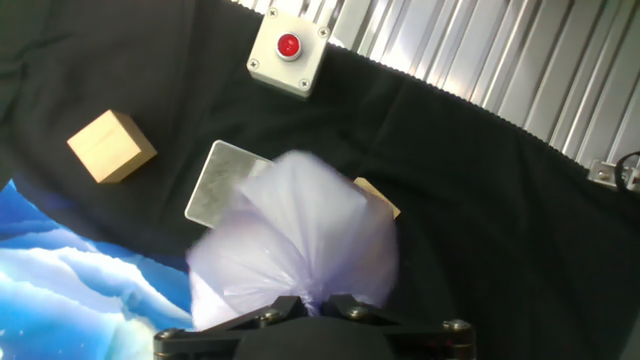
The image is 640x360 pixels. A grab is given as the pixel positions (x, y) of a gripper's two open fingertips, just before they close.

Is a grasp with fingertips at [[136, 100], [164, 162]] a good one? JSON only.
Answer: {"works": false, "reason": "slips"}

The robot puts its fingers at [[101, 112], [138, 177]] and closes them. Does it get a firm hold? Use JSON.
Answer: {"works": true}

